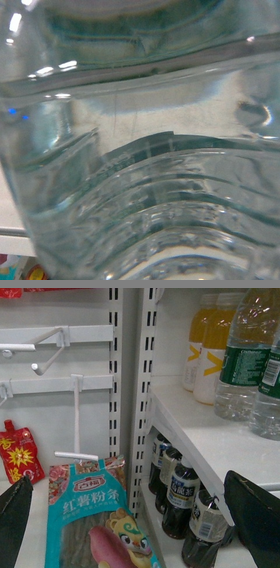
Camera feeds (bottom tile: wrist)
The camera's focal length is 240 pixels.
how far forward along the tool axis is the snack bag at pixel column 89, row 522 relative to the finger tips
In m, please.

0.224 m

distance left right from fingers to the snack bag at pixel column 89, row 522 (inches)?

left: 1.5 in

